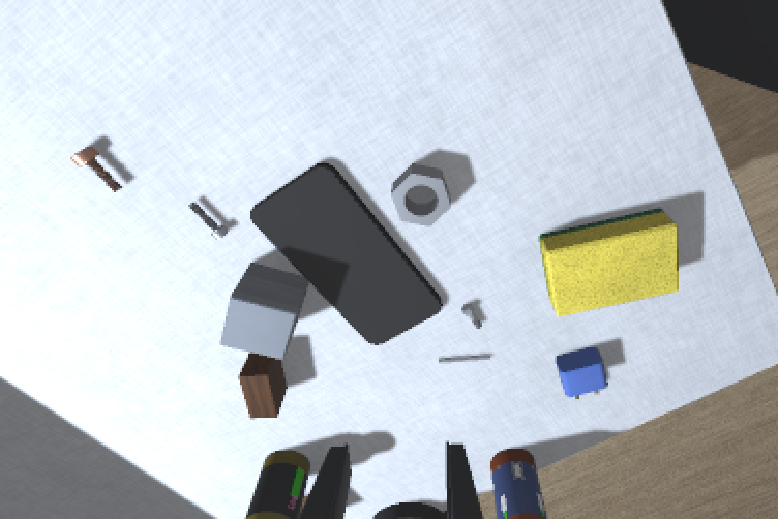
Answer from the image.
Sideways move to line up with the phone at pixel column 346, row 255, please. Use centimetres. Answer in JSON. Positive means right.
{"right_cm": -6.3}

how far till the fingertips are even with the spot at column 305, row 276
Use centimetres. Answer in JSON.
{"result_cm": 25.6}

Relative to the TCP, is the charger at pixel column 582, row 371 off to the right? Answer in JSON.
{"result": true}

